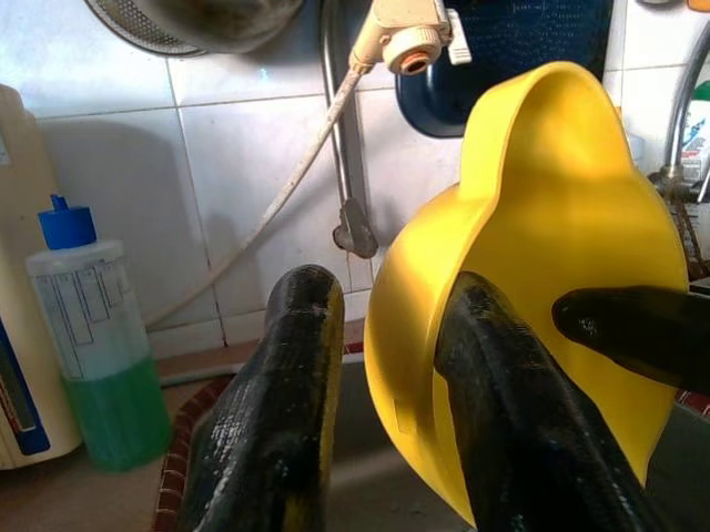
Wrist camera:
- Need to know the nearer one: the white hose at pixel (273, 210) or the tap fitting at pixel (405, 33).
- That would be the tap fitting.
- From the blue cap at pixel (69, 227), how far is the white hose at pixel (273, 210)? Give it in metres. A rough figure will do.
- roughly 0.22 metres
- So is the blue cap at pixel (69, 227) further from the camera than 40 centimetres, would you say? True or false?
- false
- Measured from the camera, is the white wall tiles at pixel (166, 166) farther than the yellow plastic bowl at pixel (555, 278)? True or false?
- true
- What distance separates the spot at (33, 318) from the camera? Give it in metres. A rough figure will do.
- About 0.30 metres from the camera.
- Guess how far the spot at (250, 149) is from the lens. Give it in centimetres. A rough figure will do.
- About 49 centimetres.
